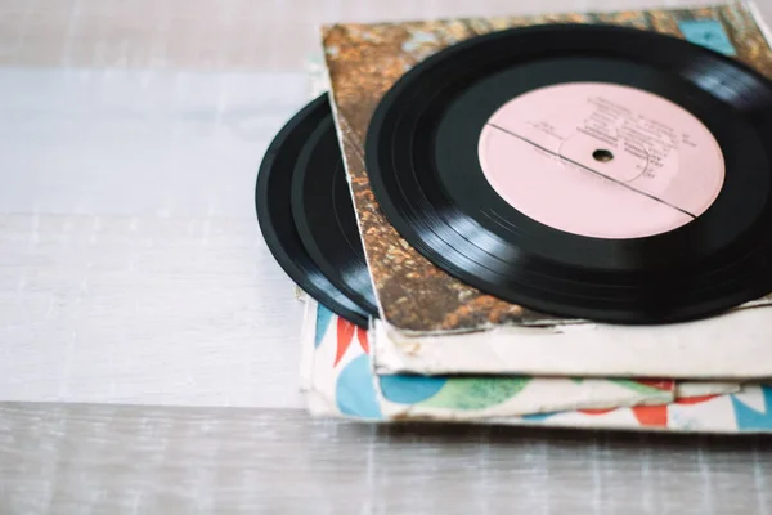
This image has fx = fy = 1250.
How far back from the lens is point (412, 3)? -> 23.4 inches
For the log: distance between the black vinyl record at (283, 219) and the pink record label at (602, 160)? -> 4.8 inches
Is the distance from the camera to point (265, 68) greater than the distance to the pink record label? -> yes
